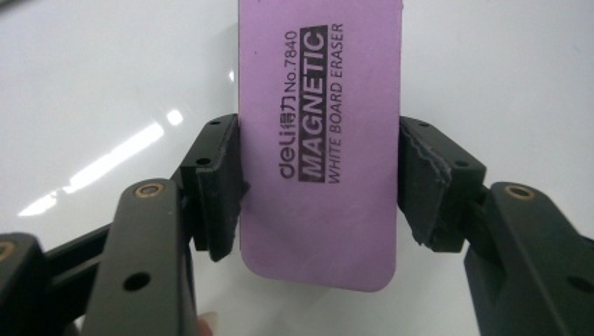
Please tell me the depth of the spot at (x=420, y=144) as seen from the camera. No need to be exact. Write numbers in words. Eighty-nine millimetres.
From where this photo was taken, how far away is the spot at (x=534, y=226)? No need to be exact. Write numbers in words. Sixty-two millimetres.
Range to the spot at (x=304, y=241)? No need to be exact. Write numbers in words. One hundred five millimetres.
